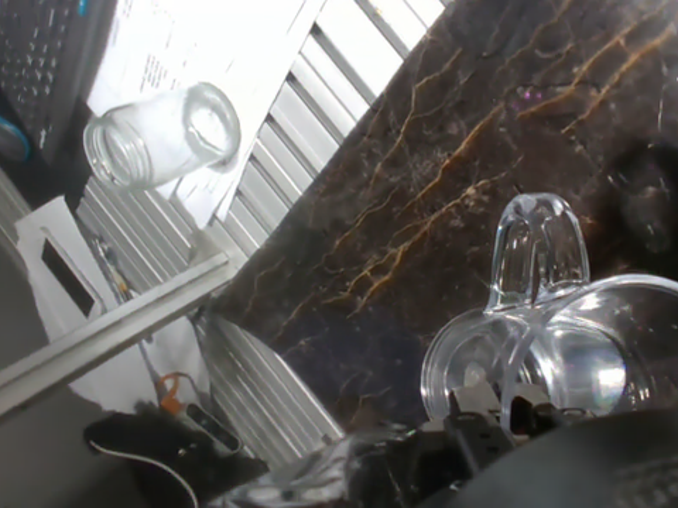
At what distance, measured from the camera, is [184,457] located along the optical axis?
74.6cm

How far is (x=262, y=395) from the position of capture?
704 millimetres

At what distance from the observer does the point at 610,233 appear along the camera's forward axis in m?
0.363

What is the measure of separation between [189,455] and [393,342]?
35.2 cm

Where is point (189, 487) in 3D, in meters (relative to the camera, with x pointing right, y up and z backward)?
(-0.167, -0.264, -0.737)

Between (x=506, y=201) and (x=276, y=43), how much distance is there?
8.22 inches

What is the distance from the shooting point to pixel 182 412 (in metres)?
0.758

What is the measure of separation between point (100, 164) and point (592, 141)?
1.178ft

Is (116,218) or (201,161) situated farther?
(116,218)

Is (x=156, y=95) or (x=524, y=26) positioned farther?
(x=156, y=95)

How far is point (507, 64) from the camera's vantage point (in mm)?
364

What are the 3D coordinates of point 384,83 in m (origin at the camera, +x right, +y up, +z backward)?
(0.031, 0.114, -0.429)

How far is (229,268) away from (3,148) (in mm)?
357

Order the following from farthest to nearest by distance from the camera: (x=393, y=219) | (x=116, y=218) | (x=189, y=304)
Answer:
1. (x=116, y=218)
2. (x=189, y=304)
3. (x=393, y=219)

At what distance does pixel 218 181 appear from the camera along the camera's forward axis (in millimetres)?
589

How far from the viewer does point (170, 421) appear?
2.528 ft

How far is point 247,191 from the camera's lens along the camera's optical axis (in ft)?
1.869

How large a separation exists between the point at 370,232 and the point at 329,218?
0.134 feet

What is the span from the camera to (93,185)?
0.738 m

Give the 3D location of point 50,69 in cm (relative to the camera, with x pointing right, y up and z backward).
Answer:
(-27.3, 17.5, -63.4)

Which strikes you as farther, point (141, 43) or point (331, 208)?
point (141, 43)

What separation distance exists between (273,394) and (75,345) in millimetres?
226

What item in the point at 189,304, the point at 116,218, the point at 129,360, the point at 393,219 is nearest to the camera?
the point at 393,219
